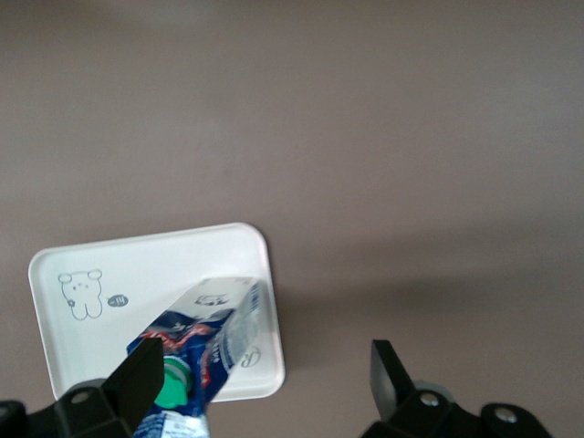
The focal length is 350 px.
**Question:** How far ahead of the fingertips, along the approach axis, is the milk at (214, 332)? [mm] A rough figure will do. Tell me briefly.
**Answer:** The milk at (214, 332): 121 mm.

**Question:** Should the hand be moved left or right to match up with the tray at (138, 265)? Tell me briefly.
**Answer:** Should be left.

**Question:** Can you confirm the milk at (214, 332) lies to the right of the end effector? Yes or no?
**Answer:** no

